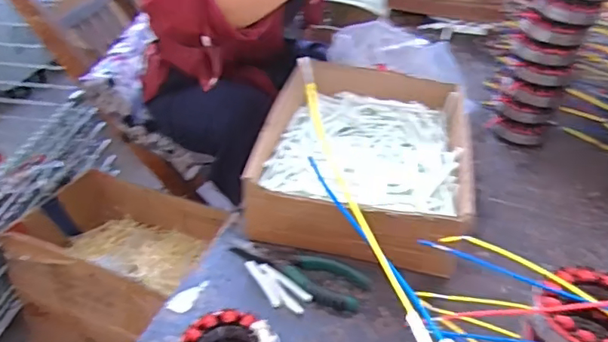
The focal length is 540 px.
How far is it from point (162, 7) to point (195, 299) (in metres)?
0.377

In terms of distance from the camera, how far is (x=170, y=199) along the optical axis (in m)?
1.079

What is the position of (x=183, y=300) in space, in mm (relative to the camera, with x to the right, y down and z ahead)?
(-120, 130, 535)

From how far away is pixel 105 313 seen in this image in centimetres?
94.2

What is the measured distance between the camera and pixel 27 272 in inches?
39.40

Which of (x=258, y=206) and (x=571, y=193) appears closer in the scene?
(x=258, y=206)

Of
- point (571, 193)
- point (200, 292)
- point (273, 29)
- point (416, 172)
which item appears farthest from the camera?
point (273, 29)

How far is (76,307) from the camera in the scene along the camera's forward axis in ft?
3.322

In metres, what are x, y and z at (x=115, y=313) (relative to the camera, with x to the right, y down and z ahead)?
(-0.330, 0.250, 0.936)

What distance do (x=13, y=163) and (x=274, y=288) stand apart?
74.2 centimetres

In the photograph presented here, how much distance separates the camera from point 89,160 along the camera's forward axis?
1.285 m

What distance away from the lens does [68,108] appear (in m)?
1.168

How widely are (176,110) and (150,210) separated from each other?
25.3 cm

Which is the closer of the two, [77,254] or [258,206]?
[258,206]

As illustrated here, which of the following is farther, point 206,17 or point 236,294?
point 206,17

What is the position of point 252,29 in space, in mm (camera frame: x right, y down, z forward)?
(-68, -187, 709)

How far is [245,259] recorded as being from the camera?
1.906 feet

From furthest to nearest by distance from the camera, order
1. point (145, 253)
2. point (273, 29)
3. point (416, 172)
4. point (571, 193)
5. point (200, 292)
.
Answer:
point (145, 253)
point (273, 29)
point (571, 193)
point (416, 172)
point (200, 292)

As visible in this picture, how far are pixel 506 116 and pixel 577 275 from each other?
0.436 meters

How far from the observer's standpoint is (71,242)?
1.088 metres

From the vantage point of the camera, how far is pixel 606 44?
737 mm

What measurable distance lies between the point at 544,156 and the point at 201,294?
1.794 feet

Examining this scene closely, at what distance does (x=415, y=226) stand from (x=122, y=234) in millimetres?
736
